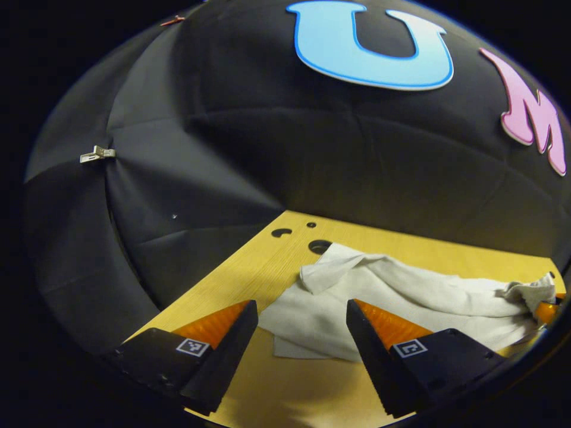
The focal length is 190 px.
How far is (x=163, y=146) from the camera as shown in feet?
1.29

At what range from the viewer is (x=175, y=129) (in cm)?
38.8

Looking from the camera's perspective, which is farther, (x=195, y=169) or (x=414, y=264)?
(x=195, y=169)

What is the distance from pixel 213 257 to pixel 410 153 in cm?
53.6

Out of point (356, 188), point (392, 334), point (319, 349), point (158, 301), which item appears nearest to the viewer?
point (392, 334)

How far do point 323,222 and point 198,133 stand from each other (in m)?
0.40

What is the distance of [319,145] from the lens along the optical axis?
1.091 ft

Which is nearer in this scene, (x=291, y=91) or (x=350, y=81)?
(x=350, y=81)

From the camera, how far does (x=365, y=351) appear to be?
79 millimetres

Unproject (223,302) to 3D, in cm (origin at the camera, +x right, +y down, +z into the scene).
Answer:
(-8.4, 13.2, 21.8)

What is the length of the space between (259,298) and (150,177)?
44.0 centimetres

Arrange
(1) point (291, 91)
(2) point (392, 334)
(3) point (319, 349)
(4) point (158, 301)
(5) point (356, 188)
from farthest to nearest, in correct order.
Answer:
(4) point (158, 301), (5) point (356, 188), (1) point (291, 91), (3) point (319, 349), (2) point (392, 334)

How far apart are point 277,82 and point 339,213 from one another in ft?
1.13

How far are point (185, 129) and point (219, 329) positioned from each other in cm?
49.4

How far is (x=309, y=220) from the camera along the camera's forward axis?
0.44 metres

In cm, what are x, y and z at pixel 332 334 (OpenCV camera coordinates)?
(4.9, 15.5, 17.1)

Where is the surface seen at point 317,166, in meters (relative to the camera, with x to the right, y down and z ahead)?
(0.063, -0.107, 0.364)

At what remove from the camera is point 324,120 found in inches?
11.64

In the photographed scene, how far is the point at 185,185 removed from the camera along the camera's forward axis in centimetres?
44.4

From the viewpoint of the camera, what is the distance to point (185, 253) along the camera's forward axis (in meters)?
0.47

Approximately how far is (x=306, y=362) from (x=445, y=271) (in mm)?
309

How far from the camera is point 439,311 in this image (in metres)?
0.17

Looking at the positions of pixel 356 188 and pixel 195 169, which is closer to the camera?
pixel 356 188
